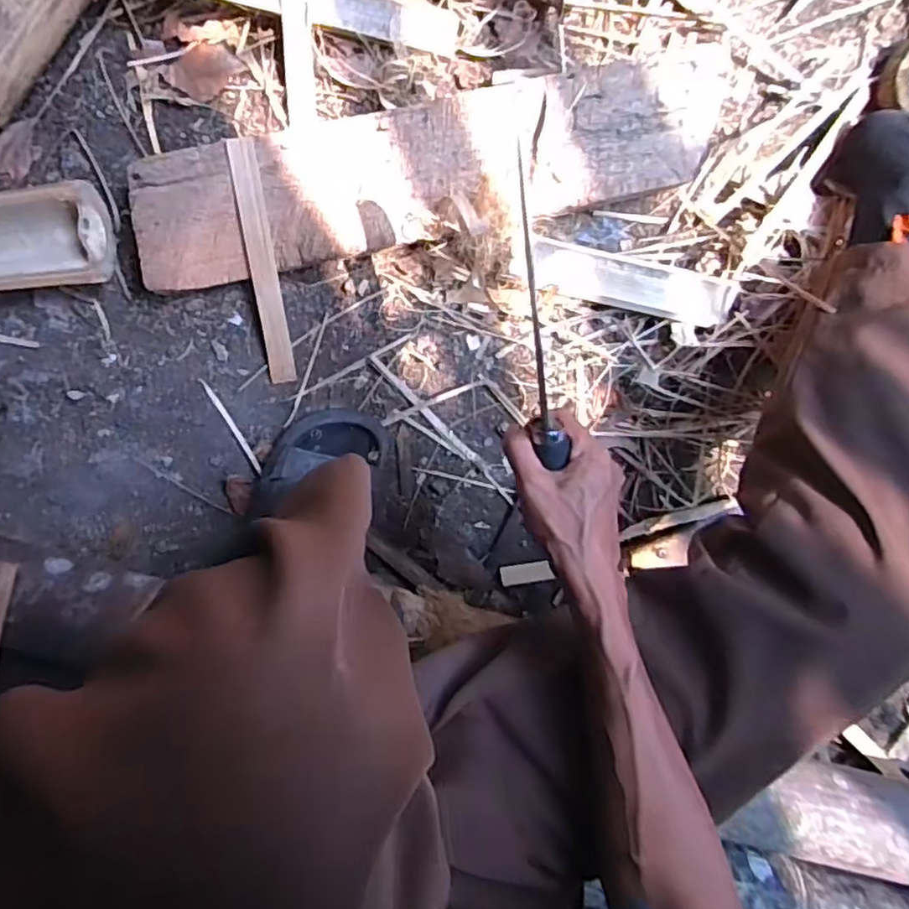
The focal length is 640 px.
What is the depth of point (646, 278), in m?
0.617
